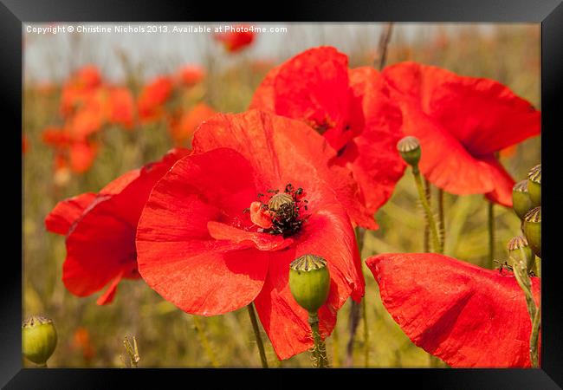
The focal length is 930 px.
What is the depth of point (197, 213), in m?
0.283
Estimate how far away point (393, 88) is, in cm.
32.9
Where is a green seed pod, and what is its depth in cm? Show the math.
Location: (309, 282)
Endpoints: (307, 255), (312, 312)
Size in pixels = sqrt((312 - 307)^2 + (312 - 255)^2) = 57 px
Physical size: about 1.6 cm
Depth = focal length * physical size / size in pixels = 930 * 1.6 / 57 = 26.1 cm
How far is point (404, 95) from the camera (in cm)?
33.0
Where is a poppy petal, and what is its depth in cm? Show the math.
Location: (284, 157)
Endpoints: (210, 119), (376, 224)
Size in pixels = sqrt((376 - 210)^2 + (224 - 119)^2) = 196 px
Physical size: about 6.1 cm
Depth = focal length * physical size / size in pixels = 930 * 6.1 / 196 = 28.9 cm
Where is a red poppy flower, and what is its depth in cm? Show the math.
Location: (227, 237)
Endpoints: (206, 122), (301, 351)
Size in pixels = sqrt((301 - 206)^2 + (351 - 122)^2) = 248 px
Physical size: about 7.4 cm
Depth = focal length * physical size / size in pixels = 930 * 7.4 / 248 = 27.8 cm
